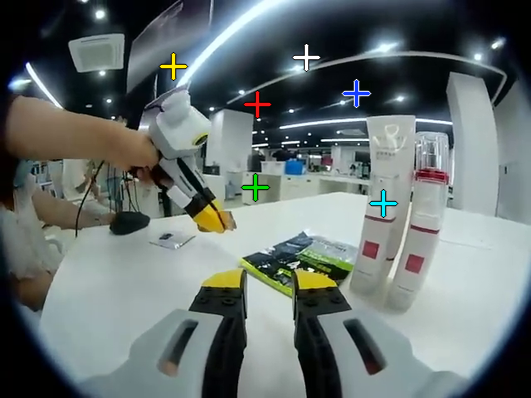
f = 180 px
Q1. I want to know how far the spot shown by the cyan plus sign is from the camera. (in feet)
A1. Approximately 0.4 feet

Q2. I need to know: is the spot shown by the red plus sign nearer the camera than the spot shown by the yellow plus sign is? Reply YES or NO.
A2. NO

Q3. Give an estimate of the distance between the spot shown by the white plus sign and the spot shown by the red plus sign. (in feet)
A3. Approximately 7.9 feet

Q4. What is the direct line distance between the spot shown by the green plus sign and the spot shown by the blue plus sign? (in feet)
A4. Approximately 10.3 feet

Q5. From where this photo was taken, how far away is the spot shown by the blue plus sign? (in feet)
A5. Approximately 10.1 feet

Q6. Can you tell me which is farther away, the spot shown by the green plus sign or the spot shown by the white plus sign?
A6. The spot shown by the green plus sign

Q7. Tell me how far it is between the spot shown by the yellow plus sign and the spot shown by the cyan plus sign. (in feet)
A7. Approximately 12.0 feet

